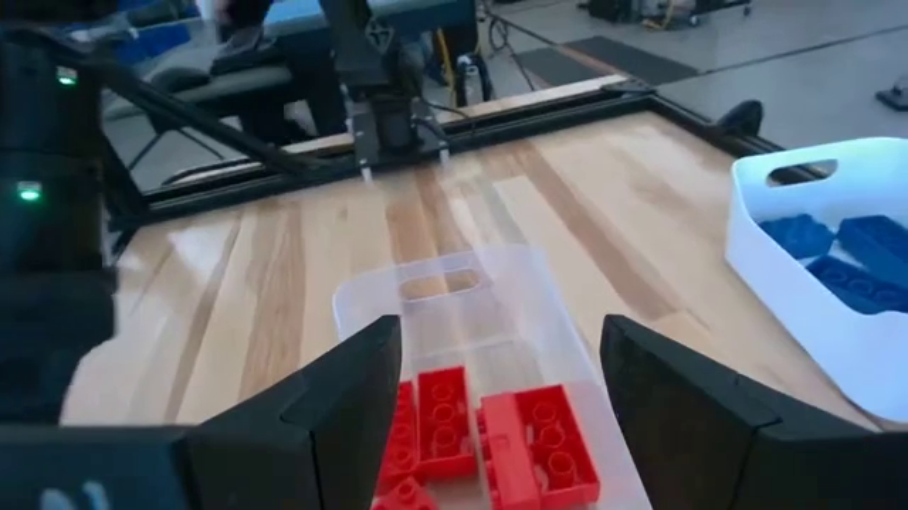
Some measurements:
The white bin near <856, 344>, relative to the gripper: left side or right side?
Right

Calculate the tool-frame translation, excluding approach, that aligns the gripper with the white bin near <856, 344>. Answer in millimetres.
Right 213 mm and down 81 mm

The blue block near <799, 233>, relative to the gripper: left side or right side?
Right

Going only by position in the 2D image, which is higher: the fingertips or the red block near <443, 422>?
The fingertips

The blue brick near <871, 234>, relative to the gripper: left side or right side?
Right

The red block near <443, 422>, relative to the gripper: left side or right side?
Left

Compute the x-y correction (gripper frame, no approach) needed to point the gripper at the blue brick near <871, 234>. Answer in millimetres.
Right 300 mm and down 50 mm

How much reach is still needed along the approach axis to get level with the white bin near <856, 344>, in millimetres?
126 mm

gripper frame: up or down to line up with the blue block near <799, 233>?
Down

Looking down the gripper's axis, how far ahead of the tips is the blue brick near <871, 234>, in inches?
9.1 in

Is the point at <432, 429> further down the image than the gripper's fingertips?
Yes

